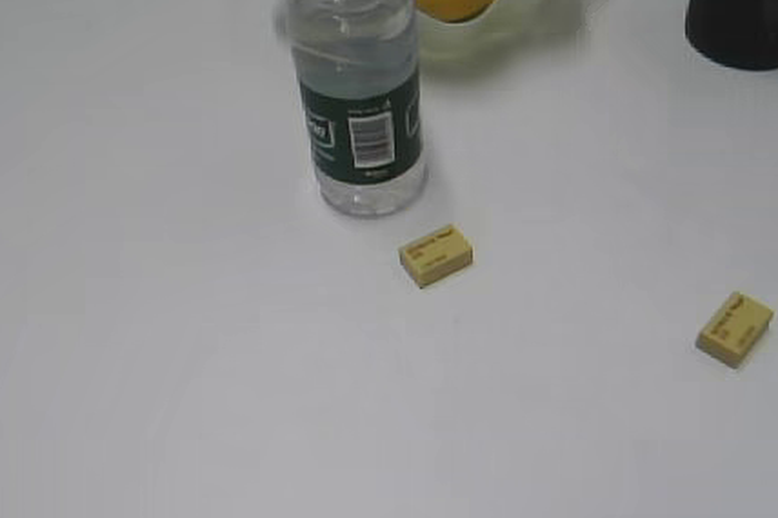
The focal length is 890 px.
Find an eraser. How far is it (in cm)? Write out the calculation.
Position in the image: (431, 257)
Endpoints: (407, 270), (466, 240)
Span in the image = √((466 - 407)² + (270 - 240)²) = 66 px
Actual span ≈ 3.3 cm
Depth = focal length · actual span / span in the image = 890 · 3.3 / 66 = 44.5 cm
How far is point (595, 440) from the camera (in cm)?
39.1
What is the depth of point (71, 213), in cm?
48.2
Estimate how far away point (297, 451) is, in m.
0.39
